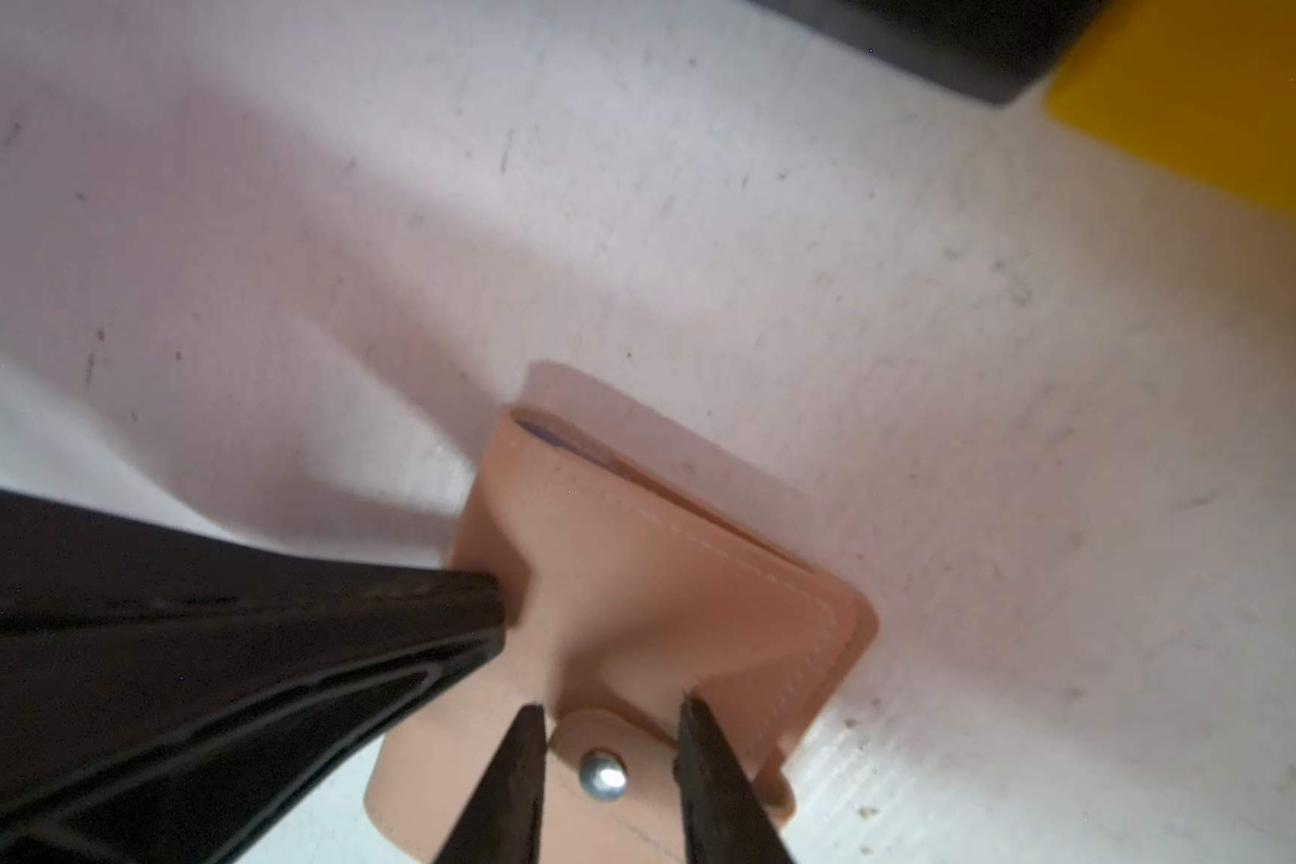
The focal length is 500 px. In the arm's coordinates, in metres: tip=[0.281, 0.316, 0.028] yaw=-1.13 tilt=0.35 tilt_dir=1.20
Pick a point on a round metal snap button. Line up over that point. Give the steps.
Round metal snap button: pixel (603, 774)
Where the gripper would land: (627, 703)
Error right in the image ~ -0.003 m
Error up in the image ~ -0.009 m
Image right, in the arm's axes = (cos(yaw), sin(yaw)) = (cos(-1.13), sin(-1.13)) = (0.427, -0.904)
Image up, in the arm's axes = (-sin(yaw), cos(yaw)) = (0.904, 0.427)
Move = error right * image right + error up * image up = -0.003 * (0.427, -0.904) + (-0.009) * (0.904, 0.427) = (-0.009, -0.001) m
New position = tip + move = (0.281, 0.316) + (-0.009, -0.001) = (0.272, 0.315) m
Length of the move = sqrt((-0.009)**2 + (-0.001)**2) = 0.009 m
Lined up before the move (within 0.02 m)? 0.009 < 0.02, so yes
